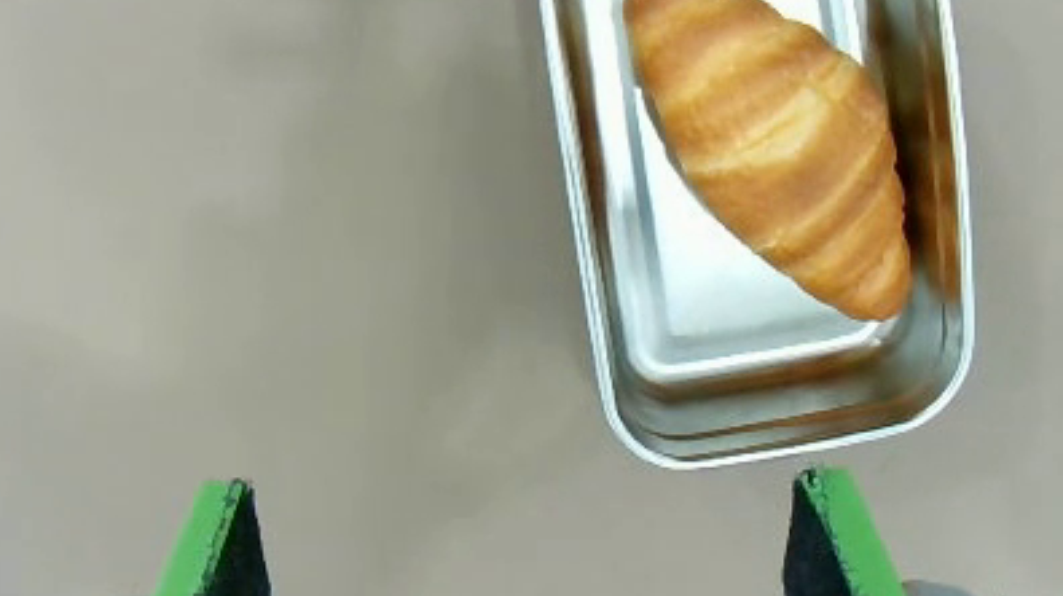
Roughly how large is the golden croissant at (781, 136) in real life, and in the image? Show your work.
Physical span ~ 12.7 cm
Opposite edges: (625, 0), (906, 246)
Span in pixels = sqrt((906 - 625)**2 + (246 - 0)**2) = 373 px
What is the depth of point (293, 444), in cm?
38.0
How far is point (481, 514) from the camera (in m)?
0.382
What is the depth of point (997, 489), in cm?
36.9
